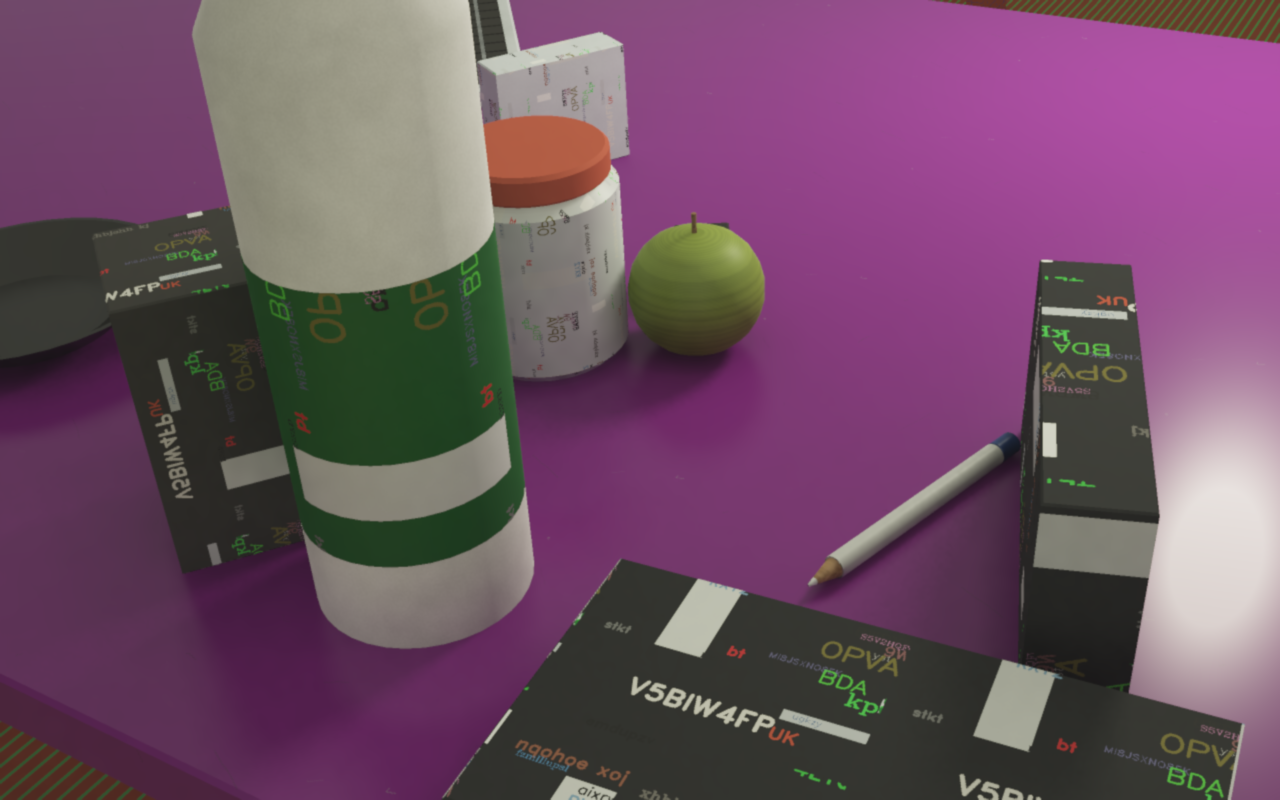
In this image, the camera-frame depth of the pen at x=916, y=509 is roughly 605 millimeters.
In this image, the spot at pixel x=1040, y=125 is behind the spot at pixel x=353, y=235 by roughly 481 millimeters.
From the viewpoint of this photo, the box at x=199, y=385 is 568 millimeters away.
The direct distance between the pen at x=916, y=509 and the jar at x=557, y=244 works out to 203 millimeters.
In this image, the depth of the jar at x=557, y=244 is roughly 674 millimeters.
